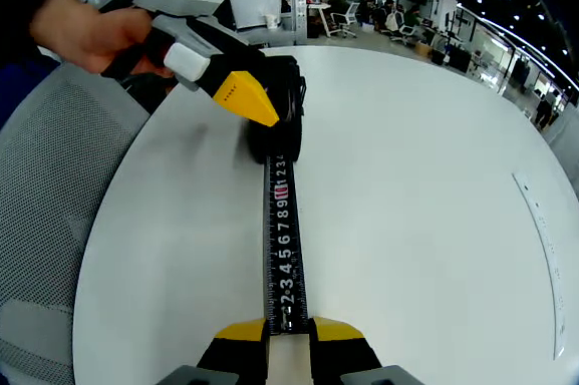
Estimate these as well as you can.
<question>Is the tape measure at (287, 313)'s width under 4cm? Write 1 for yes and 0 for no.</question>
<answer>1</answer>
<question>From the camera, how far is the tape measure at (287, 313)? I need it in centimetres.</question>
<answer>11.4cm</answer>
